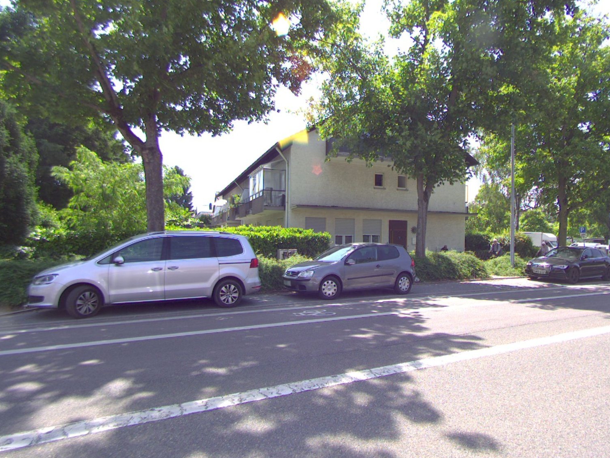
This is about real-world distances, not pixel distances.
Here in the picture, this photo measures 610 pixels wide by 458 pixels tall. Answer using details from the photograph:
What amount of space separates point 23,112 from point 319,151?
14.3 metres

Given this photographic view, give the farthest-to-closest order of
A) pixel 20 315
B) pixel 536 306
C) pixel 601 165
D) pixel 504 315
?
pixel 601 165, pixel 536 306, pixel 20 315, pixel 504 315

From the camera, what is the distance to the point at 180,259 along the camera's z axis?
29.4 ft

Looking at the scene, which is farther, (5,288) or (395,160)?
(395,160)

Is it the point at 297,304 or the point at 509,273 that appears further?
the point at 509,273

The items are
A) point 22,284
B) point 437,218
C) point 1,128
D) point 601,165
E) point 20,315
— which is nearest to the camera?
point 20,315

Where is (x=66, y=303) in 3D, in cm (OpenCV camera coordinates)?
(-457, 138, 797)

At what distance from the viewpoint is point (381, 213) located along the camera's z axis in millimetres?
24189

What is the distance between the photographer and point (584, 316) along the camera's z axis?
24.0 feet

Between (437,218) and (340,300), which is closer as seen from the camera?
(340,300)

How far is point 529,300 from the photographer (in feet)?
31.3

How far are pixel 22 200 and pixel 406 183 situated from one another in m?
19.2

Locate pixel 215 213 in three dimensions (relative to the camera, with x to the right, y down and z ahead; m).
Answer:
(-9.69, -1.65, 44.37)

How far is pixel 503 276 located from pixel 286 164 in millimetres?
12482

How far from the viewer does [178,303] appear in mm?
9395

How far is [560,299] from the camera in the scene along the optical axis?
973 cm

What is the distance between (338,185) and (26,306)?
1687 centimetres

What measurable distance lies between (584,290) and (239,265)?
34.0 feet

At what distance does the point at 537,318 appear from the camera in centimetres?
716

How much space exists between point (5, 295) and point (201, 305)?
4.28 meters

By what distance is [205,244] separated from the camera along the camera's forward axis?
9.25 m

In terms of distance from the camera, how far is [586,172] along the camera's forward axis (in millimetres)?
22413

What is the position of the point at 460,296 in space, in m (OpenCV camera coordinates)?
(4.19, 1.75, 10.53)
